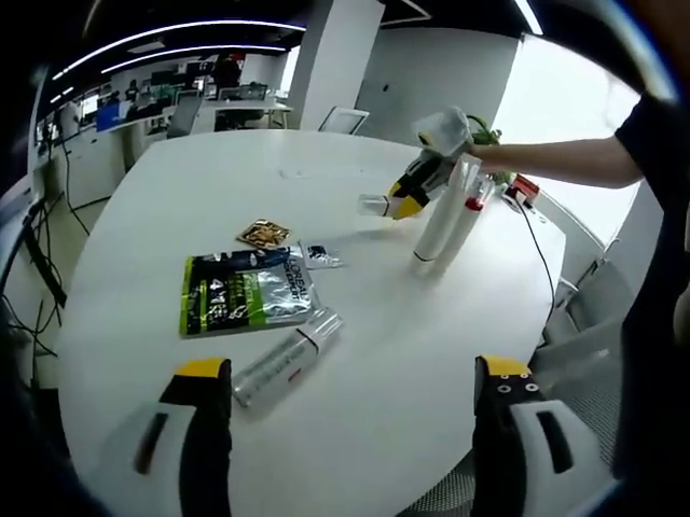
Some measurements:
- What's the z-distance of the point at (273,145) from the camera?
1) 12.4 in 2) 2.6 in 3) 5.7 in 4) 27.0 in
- 4
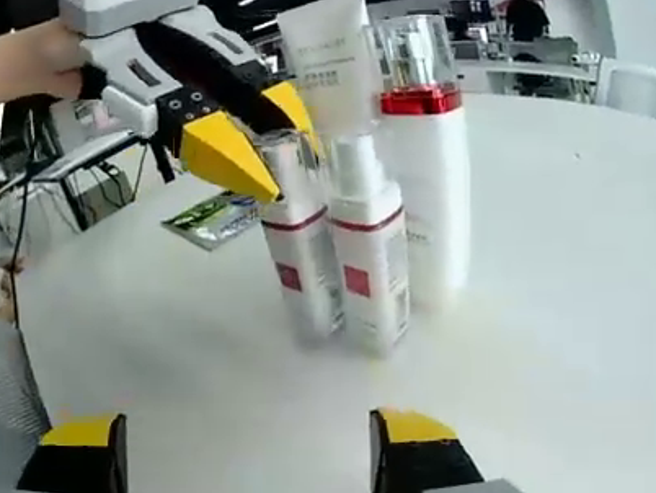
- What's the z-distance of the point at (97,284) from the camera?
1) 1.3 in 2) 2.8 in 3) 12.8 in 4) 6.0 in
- 3
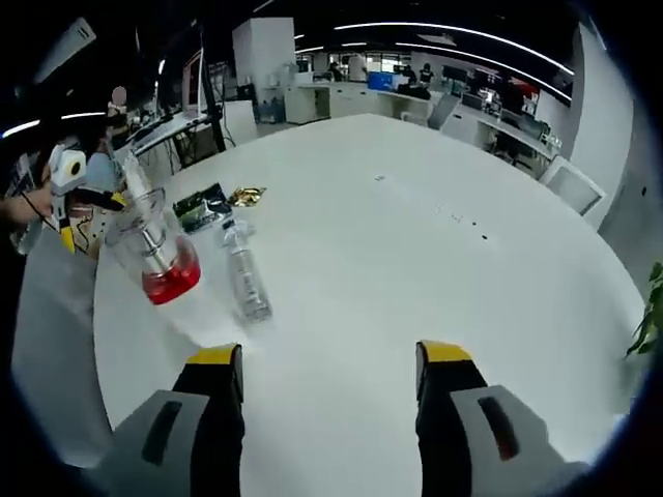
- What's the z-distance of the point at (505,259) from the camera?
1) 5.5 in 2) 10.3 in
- 2
